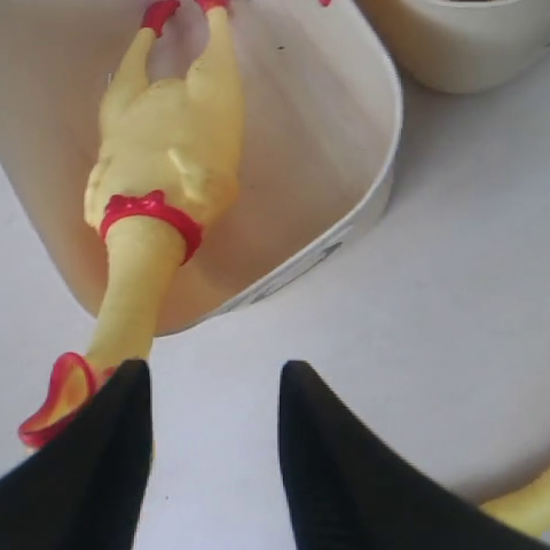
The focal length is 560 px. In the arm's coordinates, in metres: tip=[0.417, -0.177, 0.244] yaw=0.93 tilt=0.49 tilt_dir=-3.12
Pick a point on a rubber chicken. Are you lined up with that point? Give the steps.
Rubber chicken: pixel (162, 182)
Going straight down, the gripper lands at: (338, 307)
Error right in the image ≈ -0.072 m
Error up in the image ≈ 0.068 m
Image right, in the arm's axes = (cos(yaw), sin(yaw)) = (cos(0.93), sin(0.93)) = (0.598, 0.802)
Image up, in the arm's axes = (-sin(yaw), cos(yaw)) = (-0.802, 0.598)
Move = error right × image right + error up × image up = -0.072 × (0.598, 0.802) + 0.068 × (-0.802, 0.598) = (-0.098, -0.017) m
Goal = tip + move = (0.417, -0.177) + (-0.098, -0.017) = (0.319, -0.194) m
Length of the move = √((-0.098)² + (-0.017)²) = 0.099 m
Lined up (within 0.02 m)? 0.099 ≥ 0.02, so no
